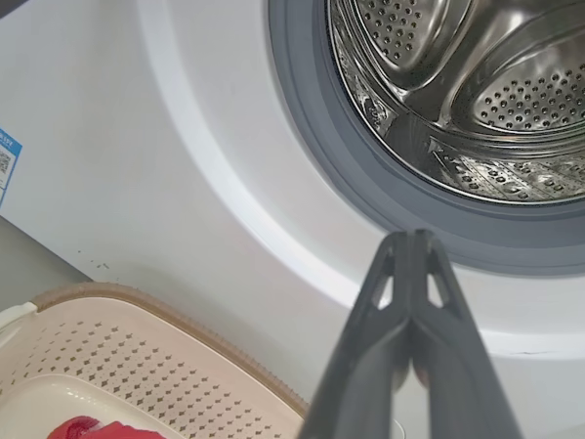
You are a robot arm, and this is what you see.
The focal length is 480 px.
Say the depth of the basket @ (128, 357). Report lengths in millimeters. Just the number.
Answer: 483
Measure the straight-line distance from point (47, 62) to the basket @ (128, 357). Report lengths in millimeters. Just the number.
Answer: 254
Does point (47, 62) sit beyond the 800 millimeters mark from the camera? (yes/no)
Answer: No
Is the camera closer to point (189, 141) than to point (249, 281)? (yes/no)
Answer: Yes
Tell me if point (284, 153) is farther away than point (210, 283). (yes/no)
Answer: No
